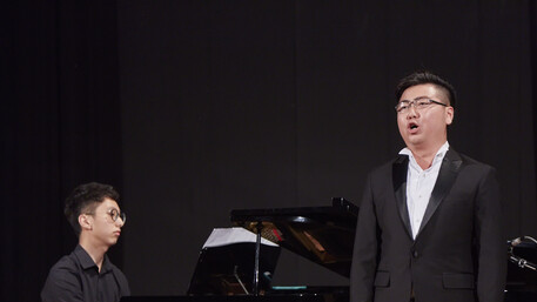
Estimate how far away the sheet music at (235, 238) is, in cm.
713.3
